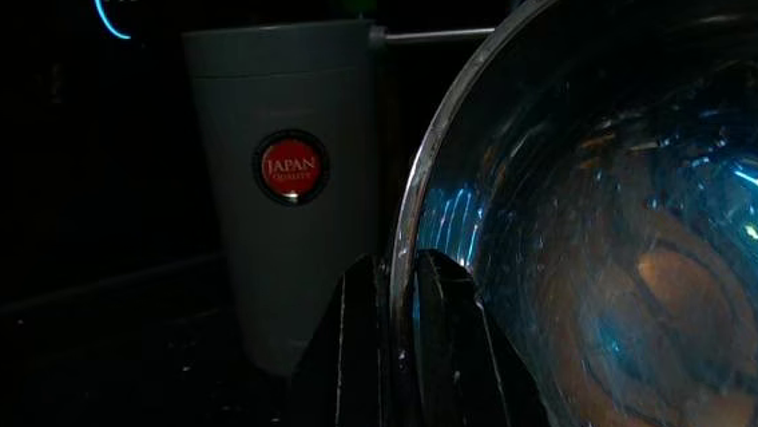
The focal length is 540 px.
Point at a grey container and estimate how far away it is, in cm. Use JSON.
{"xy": [282, 93], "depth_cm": 33.0}
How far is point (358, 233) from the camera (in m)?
0.384
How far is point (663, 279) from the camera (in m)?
0.137
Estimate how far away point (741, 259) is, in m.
0.137
